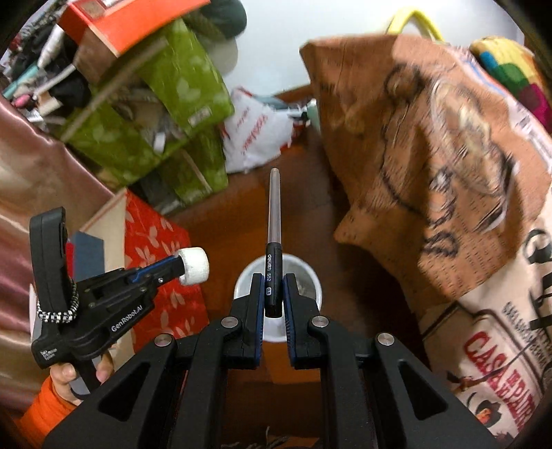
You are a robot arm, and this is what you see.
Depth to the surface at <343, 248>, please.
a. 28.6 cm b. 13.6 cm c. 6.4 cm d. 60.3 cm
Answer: d
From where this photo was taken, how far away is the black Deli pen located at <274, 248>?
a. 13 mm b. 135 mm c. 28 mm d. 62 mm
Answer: b
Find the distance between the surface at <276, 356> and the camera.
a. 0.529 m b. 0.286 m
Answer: a
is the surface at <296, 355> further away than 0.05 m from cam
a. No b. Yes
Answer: b
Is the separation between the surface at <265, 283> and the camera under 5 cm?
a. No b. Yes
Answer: a
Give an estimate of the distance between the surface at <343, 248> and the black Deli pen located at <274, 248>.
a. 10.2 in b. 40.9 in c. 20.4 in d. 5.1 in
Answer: c
